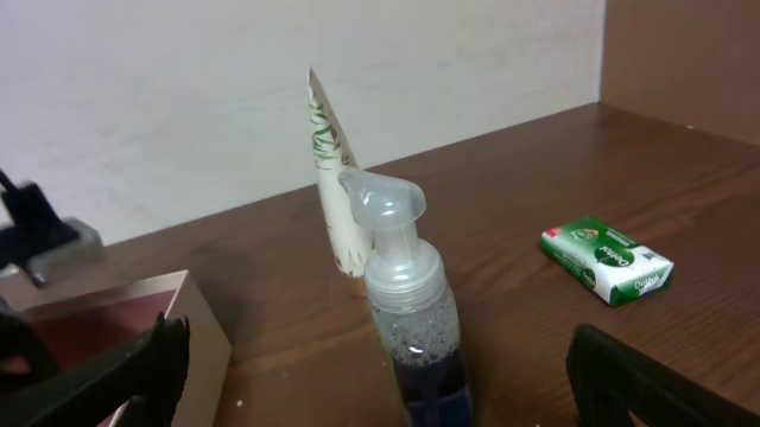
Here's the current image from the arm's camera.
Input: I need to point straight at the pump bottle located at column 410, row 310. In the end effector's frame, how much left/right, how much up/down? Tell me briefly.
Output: You'd move 1.6 cm right and 4.6 cm down.
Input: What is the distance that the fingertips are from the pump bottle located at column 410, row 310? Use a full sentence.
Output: Measured from the fingertips, the pump bottle located at column 410, row 310 is 8.9 cm away.
